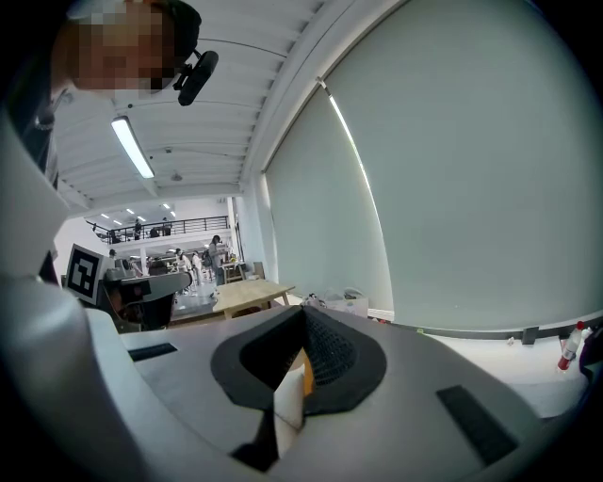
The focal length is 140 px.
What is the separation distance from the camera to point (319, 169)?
3.993ft

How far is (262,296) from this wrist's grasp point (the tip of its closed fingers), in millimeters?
1311

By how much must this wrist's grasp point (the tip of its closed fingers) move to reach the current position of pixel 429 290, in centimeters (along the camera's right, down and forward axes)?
(69.3, 24.1, 47.8)

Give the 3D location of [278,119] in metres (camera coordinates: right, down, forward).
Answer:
(-0.277, -1.409, 1.421)

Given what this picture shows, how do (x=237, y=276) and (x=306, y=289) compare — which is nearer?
(x=306, y=289)

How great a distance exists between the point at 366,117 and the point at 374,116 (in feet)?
0.193

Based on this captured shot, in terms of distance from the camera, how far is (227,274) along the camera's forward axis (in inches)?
121.79

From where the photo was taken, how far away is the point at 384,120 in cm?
63.4

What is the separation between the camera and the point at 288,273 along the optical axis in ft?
6.751

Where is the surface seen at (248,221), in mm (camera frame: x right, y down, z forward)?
(-1172, -311, 3016)

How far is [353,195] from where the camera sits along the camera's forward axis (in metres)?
0.969

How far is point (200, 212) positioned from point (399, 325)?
20.300 ft

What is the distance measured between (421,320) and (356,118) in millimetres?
1366

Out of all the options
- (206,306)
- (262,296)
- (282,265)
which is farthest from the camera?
(206,306)

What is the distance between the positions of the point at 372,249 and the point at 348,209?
34.1cm

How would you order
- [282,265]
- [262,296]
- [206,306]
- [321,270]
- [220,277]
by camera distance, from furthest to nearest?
[220,277]
[206,306]
[282,265]
[321,270]
[262,296]

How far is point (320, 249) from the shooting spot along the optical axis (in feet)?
4.492

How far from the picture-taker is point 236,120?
151.1cm

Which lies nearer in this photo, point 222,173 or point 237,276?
point 222,173

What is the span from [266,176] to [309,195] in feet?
4.301

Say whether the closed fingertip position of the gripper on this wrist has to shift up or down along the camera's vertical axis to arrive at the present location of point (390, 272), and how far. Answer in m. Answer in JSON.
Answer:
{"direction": "down", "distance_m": 0.173}

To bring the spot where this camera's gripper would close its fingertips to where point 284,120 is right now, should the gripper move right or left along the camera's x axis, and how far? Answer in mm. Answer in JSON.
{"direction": "left", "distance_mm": 201}

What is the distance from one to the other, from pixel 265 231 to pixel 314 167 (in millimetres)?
1352

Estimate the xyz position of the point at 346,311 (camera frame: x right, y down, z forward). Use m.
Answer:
(0.353, 0.595, 1.016)

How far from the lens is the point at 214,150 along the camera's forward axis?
1.910 metres

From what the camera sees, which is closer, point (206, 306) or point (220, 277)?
point (206, 306)

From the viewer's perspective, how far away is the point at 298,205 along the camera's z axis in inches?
63.11
